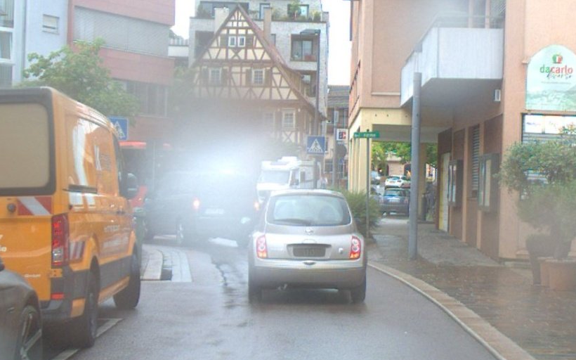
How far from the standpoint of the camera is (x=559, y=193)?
58.6 feet

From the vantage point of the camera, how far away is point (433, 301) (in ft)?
51.6

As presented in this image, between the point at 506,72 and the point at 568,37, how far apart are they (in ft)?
4.78

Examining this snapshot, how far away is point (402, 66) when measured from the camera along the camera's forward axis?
32641mm

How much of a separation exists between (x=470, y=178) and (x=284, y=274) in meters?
15.0

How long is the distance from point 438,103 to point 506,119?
8014 millimetres

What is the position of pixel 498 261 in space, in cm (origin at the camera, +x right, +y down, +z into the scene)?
(449, 166, 2395)

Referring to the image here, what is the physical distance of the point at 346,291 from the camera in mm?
15601

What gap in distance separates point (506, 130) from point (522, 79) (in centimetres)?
105

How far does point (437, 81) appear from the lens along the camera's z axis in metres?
24.7

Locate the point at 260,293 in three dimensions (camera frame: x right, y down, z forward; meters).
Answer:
(-0.36, 1.44, 15.24)

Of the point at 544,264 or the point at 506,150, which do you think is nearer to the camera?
the point at 544,264

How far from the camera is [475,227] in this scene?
27749 millimetres

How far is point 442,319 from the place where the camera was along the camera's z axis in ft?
43.9

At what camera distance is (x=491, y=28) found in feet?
86.7

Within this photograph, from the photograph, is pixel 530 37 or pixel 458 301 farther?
pixel 530 37

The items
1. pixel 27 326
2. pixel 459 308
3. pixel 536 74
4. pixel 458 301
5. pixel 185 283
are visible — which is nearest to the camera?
pixel 27 326

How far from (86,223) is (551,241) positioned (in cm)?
1087

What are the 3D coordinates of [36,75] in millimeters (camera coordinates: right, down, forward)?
(-9459, -3740, 43343)

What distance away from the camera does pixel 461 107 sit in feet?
102

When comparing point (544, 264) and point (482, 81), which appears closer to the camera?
point (544, 264)

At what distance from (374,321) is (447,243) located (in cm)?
1609

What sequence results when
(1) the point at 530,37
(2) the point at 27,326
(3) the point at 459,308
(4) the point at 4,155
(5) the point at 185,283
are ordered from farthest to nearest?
(1) the point at 530,37, (5) the point at 185,283, (3) the point at 459,308, (4) the point at 4,155, (2) the point at 27,326
